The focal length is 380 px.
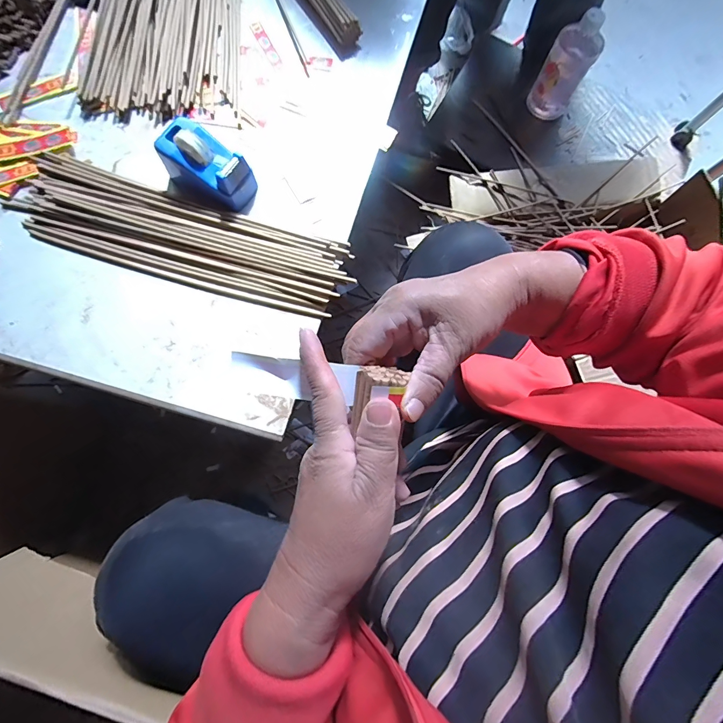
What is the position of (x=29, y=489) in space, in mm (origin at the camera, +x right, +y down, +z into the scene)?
(-558, 216, 635)

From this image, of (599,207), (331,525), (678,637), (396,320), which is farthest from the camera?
(599,207)

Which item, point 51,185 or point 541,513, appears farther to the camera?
point 51,185

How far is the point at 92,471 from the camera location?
694 mm

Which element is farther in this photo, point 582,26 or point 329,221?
point 582,26

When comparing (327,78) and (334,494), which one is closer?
(334,494)

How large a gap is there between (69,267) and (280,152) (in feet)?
0.914

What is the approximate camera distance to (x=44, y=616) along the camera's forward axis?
40.5cm

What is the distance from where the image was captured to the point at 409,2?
0.539 metres

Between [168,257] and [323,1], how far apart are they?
40.4cm

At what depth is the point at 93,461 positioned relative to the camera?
2.263 feet

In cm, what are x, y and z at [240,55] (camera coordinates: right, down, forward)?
(-16.1, -40.6, 49.9)

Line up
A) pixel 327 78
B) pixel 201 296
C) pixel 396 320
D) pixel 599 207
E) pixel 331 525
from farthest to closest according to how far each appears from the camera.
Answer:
pixel 599 207 > pixel 327 78 > pixel 201 296 > pixel 396 320 > pixel 331 525

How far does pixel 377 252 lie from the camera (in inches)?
35.85

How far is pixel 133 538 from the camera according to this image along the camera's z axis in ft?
1.225

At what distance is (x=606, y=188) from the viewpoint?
0.774 meters

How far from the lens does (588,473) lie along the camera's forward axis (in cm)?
20.3

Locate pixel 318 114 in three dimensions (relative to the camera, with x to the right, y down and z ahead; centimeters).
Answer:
(-5.6, -32.1, 49.1)

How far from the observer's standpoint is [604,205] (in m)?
0.694

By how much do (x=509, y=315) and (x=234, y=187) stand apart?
33.7 cm

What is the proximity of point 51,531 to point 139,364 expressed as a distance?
51.5 cm

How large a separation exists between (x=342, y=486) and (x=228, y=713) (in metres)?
0.115

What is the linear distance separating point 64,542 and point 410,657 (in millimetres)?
798
